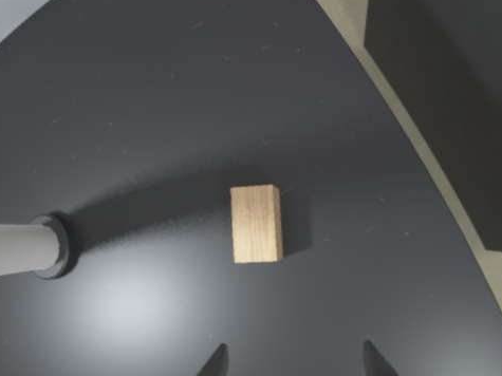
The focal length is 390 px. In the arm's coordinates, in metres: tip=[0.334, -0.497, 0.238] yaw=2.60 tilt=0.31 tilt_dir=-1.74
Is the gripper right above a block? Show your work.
Block: pixel (256, 224)
Going straight down, the gripper lands at: (325, 268)
Error right in the picture: about -0.068 m
Error up in the picture: about 0.049 m
Picture right, in the arm's axes = (cos(yaw), sin(yaw)) = (cos(2.60), sin(2.60)) = (-0.857, 0.516)
Picture up, in the arm's axes = (-sin(yaw), cos(yaw)) = (-0.516, -0.857)
Move = error right * picture right + error up * picture up = -0.068 * (-0.857, 0.516) + 0.049 * (-0.516, -0.857) = (0.033, -0.077) m
Goal = tip + move = (0.334, -0.497) + (0.033, -0.077) = (0.367, -0.574) m
Length of the move = sqrt(0.033^2 + (-0.077)^2) = 0.084 m
Lined up (within 0.02 m)? 0.084 >= 0.02, so no
